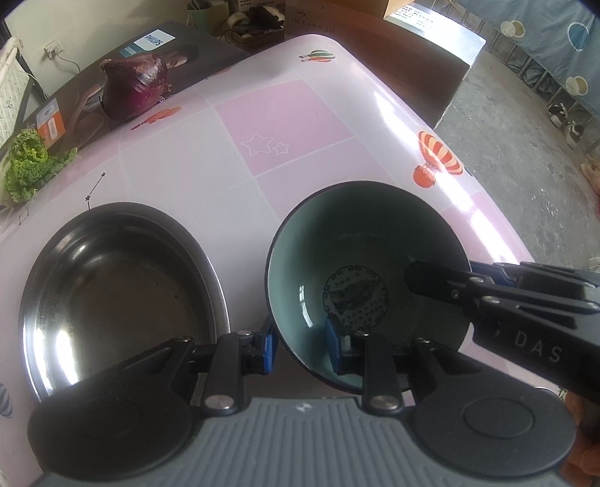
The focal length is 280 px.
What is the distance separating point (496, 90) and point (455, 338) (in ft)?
5.740

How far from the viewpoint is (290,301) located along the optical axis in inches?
5.59

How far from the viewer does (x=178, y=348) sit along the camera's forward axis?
0.084m

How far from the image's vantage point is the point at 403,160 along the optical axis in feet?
0.749

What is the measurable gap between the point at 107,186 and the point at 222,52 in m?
0.310

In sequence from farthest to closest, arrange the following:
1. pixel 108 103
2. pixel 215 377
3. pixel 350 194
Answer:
pixel 108 103 > pixel 350 194 > pixel 215 377

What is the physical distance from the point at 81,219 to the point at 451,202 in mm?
290

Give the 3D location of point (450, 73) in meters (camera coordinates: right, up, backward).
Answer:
(0.370, 0.455, -0.516)

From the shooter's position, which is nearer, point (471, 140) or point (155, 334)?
point (155, 334)

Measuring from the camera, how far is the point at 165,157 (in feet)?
0.707

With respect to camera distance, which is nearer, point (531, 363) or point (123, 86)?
point (531, 363)

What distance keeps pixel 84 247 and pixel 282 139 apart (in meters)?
0.181

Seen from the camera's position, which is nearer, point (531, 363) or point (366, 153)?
point (531, 363)

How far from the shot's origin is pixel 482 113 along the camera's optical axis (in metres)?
0.999

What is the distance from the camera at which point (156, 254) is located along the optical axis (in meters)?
0.159

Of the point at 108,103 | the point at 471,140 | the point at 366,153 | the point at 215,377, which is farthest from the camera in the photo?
the point at 471,140

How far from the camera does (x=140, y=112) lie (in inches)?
10.71

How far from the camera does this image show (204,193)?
8.09 inches

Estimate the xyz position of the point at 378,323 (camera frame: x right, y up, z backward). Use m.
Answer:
(0.044, -0.039, -0.156)

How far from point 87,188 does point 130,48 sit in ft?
1.406

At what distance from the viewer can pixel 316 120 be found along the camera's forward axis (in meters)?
0.238

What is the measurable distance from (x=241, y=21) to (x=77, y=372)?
1.369 meters

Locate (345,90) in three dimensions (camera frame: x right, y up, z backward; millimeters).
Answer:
(46, 177, -259)
